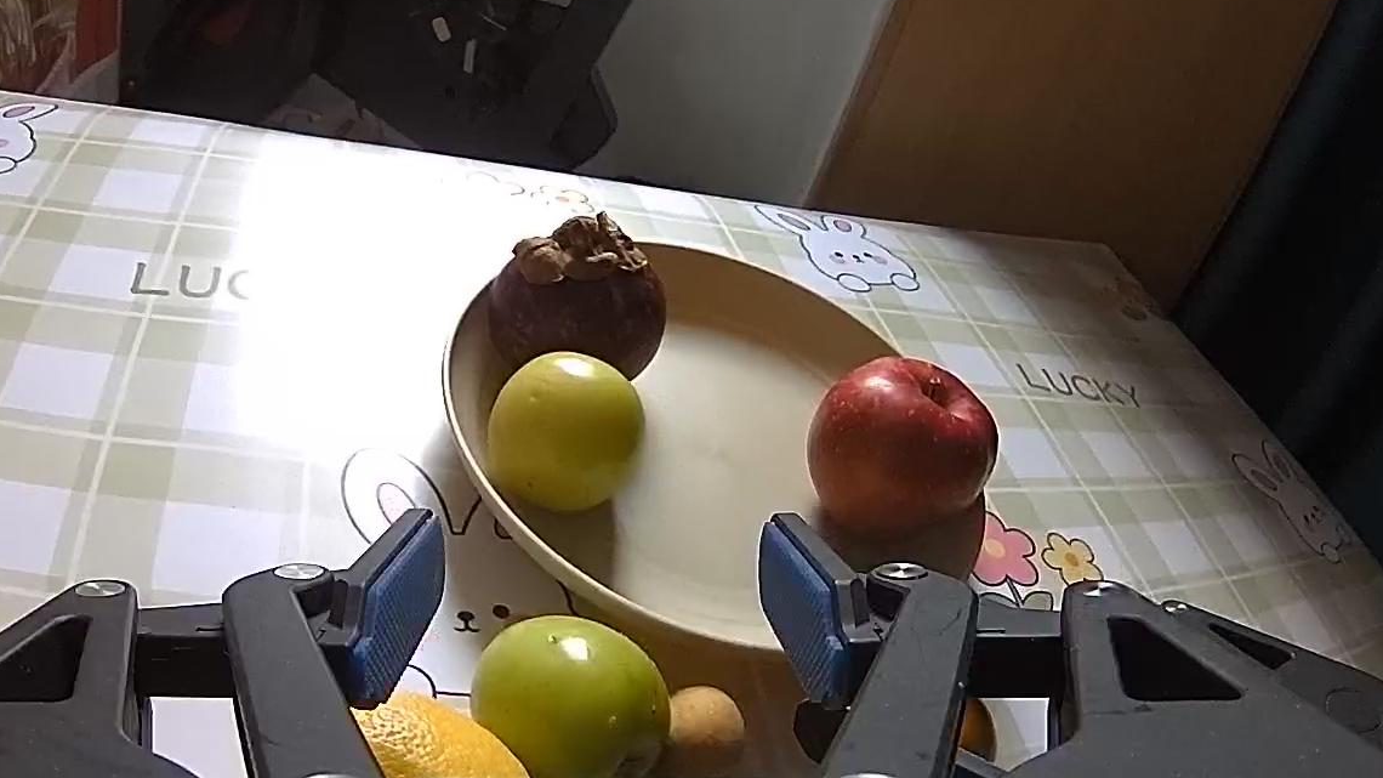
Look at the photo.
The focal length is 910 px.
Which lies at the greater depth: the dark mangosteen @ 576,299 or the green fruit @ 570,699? the dark mangosteen
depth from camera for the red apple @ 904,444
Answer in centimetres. 26.7 cm
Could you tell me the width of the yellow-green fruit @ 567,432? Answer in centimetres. 4.5 cm
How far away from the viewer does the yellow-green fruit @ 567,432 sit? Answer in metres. 0.257 m
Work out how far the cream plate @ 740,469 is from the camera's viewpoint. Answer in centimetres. 31.5 cm
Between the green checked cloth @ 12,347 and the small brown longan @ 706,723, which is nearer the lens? the small brown longan
